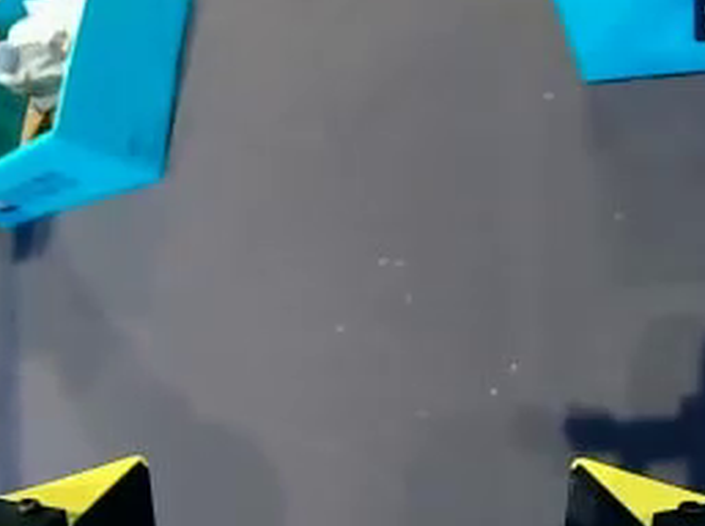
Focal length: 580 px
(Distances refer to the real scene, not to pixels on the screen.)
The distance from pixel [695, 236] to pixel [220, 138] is 0.419 meters.
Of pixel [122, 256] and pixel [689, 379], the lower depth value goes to pixel [689, 379].
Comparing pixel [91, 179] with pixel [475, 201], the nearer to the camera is pixel [475, 201].
